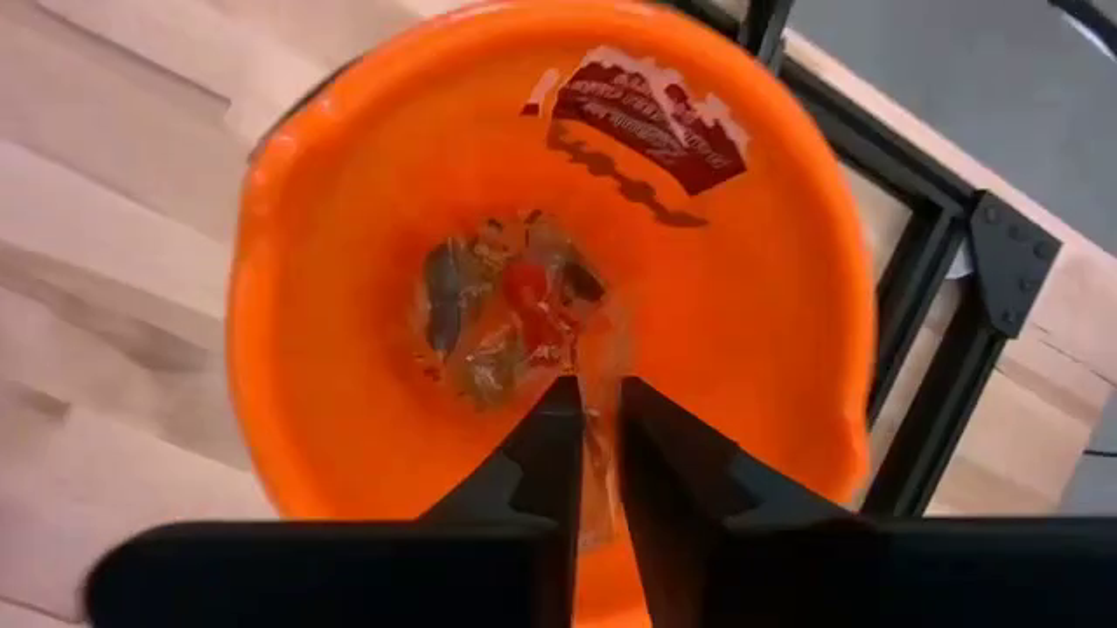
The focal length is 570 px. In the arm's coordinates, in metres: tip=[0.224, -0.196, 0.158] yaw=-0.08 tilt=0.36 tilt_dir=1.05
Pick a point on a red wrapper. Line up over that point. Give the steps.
Red wrapper: at (531, 288)
Spot straight below the gripper: (528, 337)
Error right in the picture ≈ 0.001 m
Error up in the picture ≈ 0.022 m
Picture right, in the arm's axes = (cos(yaw), sin(yaw)) = (cos(-0.08), sin(-0.08)) = (0.997, -0.080)
Picture up, in the arm's axes = (-sin(yaw), cos(yaw)) = (0.080, 0.997)
Move = error right · picture right + error up · picture up = 0.001 · (0.997, -0.080) + 0.022 · (0.080, 0.997) = (0.003, 0.022) m
Target = tip + move = (0.224, -0.196) + (0.003, 0.022) = (0.227, -0.174) m
Length of the move = √(0.003² + 0.022²) = 0.022 m
Already lined up (within 0.02 m)? 0.022 ≥ 0.02, so no
